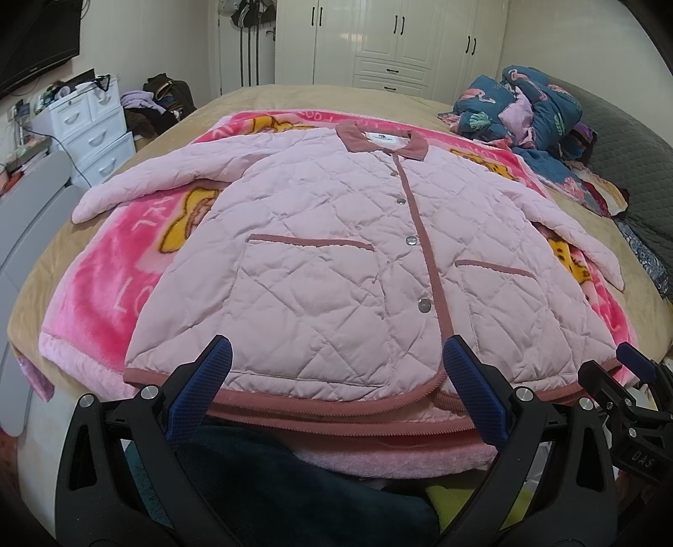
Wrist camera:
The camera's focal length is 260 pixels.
Could you tell me how far apart the spot at (350, 104) and the quilted pink jacket at (337, 235) really are? Round it.
Answer:
104 cm
Distance between the spot at (410, 115) and the spot at (305, 378) please
Round it.
Answer:
122 cm
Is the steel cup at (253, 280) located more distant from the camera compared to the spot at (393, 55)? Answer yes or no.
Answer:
Not found
Depth reading at the tan bed at (268, 95)? Round it.
Answer:
110 cm
